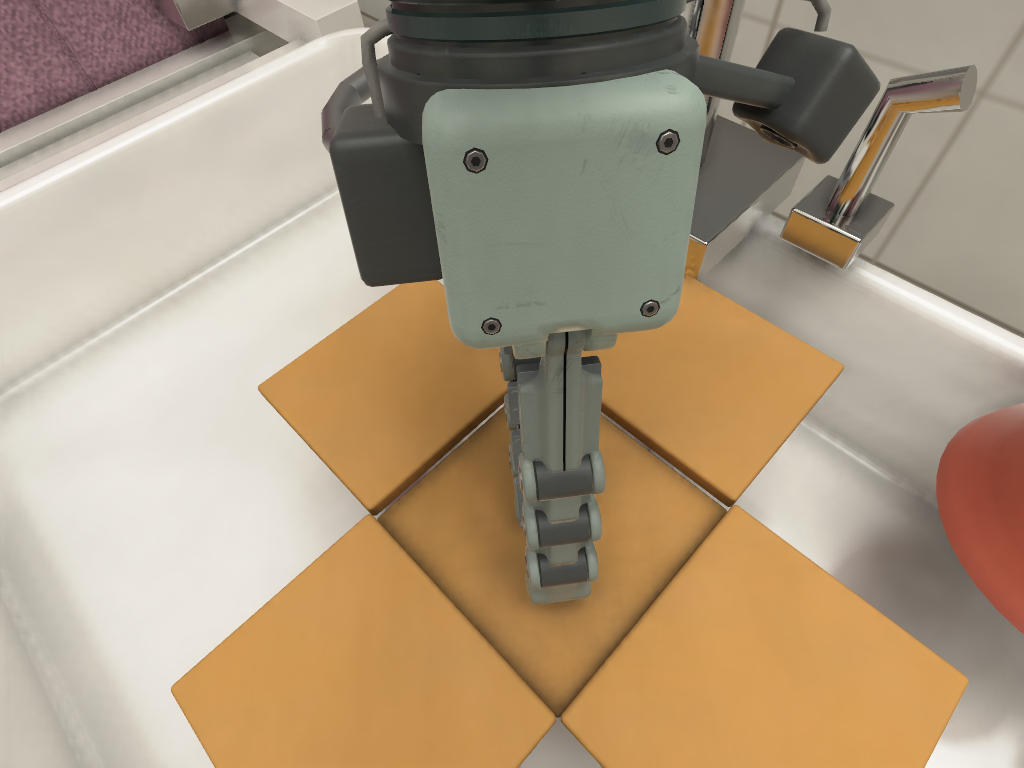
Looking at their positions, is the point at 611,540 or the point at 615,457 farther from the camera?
the point at 615,457

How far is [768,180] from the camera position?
31.4 cm

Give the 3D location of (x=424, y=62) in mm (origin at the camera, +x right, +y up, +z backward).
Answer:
(-16, 60, -107)

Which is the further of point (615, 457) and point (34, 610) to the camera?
point (34, 610)

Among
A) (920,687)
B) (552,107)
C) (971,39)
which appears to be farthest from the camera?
(971,39)

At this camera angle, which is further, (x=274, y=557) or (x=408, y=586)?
(x=274, y=557)

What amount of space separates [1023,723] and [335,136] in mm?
411

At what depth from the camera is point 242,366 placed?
0.447 meters

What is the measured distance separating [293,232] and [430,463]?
0.361 metres

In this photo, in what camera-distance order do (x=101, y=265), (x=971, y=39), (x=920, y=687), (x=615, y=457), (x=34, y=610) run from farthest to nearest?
(x=971, y=39) → (x=101, y=265) → (x=34, y=610) → (x=615, y=457) → (x=920, y=687)

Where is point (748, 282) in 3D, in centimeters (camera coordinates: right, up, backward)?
(14.6, 6.3, -35.4)

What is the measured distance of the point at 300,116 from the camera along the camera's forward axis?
48.9 cm

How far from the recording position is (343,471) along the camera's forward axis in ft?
0.845

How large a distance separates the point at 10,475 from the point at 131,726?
0.212m

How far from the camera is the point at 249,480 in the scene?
392 mm

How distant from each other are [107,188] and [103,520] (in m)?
0.237

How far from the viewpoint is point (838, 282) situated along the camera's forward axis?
0.309m

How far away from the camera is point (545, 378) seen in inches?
5.58

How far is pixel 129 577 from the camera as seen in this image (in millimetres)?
360

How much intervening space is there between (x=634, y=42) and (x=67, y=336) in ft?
1.691

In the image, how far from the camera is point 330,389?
283 millimetres

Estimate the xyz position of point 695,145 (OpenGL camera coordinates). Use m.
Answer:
(0.033, 0.043, -0.103)

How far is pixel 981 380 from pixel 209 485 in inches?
18.12
